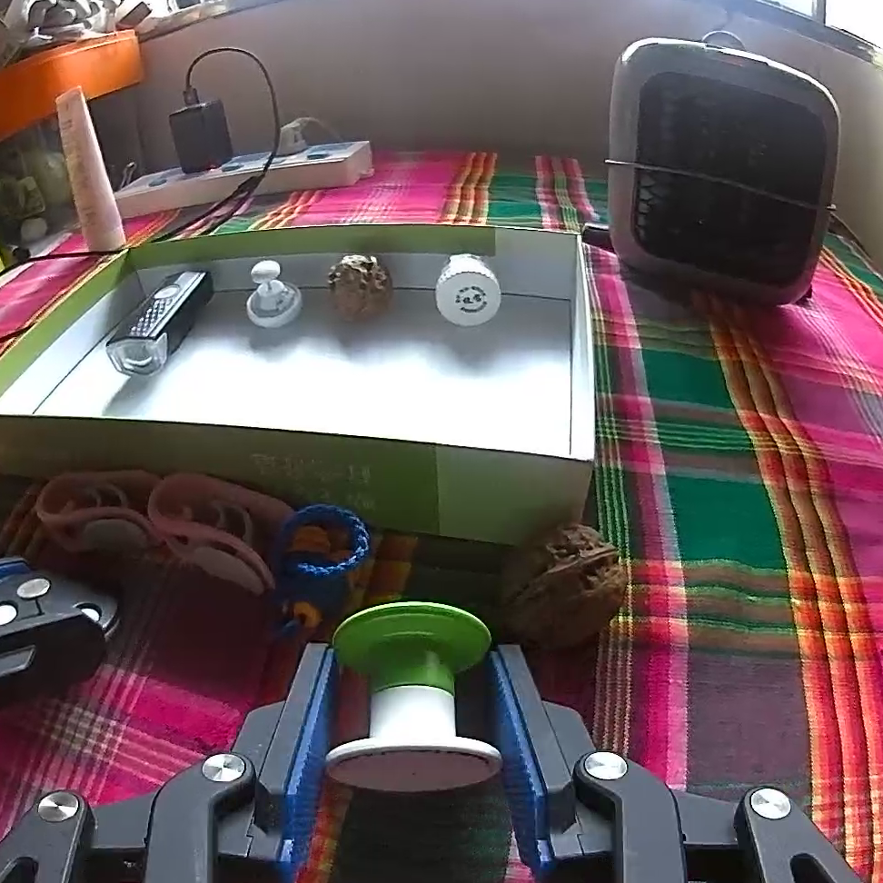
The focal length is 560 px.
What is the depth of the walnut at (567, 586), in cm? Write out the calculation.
Physical size ≈ 2.9 cm
Edges: (501, 579), (624, 592)
Size in pixels = √((624 − 501)² + (592 − 579)²) = 124 px
Distance from the camera = focal length × physical size / size in pixels = 560 × 2.9 / 124 = 13.1 cm
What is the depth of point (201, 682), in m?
0.13
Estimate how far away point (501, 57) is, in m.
0.42
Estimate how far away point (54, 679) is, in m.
0.11
